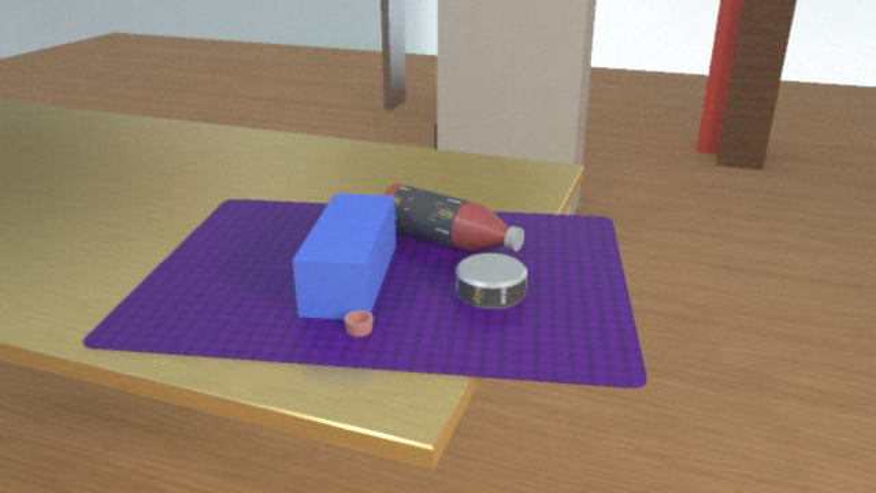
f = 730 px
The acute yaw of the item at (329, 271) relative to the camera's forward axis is 6 degrees.
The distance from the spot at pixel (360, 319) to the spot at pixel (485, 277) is 15 centimeters.
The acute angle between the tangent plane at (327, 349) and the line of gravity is 90 degrees.
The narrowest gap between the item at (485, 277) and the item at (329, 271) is 9 centimeters.
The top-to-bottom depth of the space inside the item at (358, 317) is 1 centimeter.
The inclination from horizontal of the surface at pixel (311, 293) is 90 degrees.
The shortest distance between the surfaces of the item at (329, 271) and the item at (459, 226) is 2 centimeters.
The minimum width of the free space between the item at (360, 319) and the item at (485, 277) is 11 centimeters.
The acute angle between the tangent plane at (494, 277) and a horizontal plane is 2 degrees.
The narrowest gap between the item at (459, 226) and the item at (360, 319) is 20 centimeters.
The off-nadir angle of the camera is 64 degrees.
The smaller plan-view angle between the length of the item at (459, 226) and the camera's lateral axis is 34 degrees.
